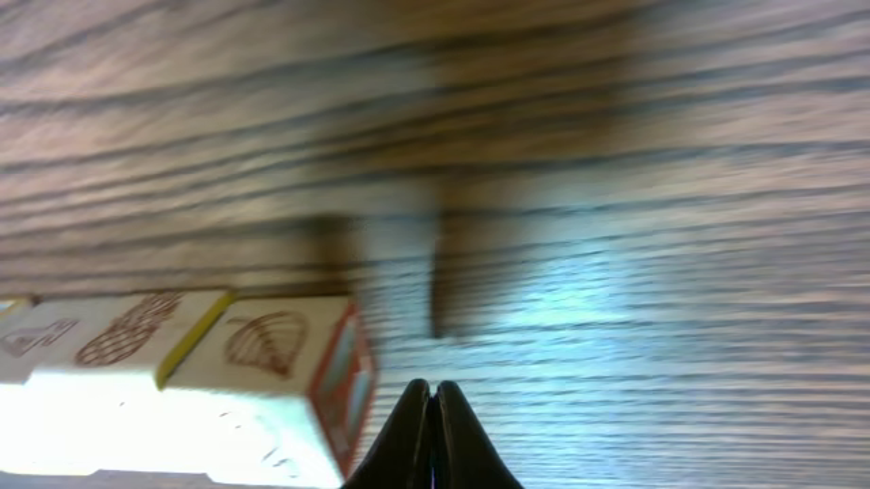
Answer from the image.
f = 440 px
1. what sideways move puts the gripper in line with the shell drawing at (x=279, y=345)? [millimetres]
About 31 mm left.
